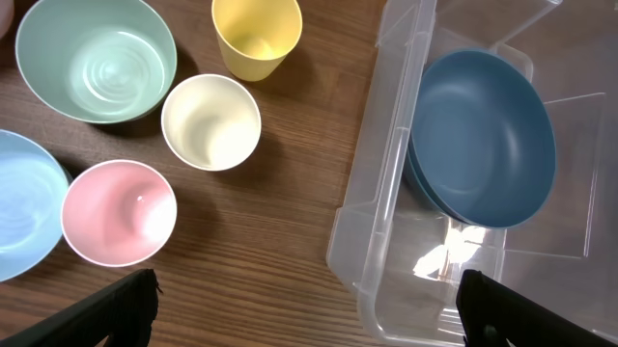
Q1. Quick one: is the pink cup near 119,207 right or left of the gripper in the frame?
A1. Left.

Q2. Say whether the pink cup near 119,207 appears up or down from the yellow cup near 258,24 in the image.
A2. Down.

Q3. Compared to the yellow cup near 258,24, is the light blue bowl near 33,174 more to the left or to the right in this photo?
A3. Left.

Q4. When the light blue bowl near 33,174 is moved to the yellow cup near 258,24, is the motion up or down in the image?
A4. Up.

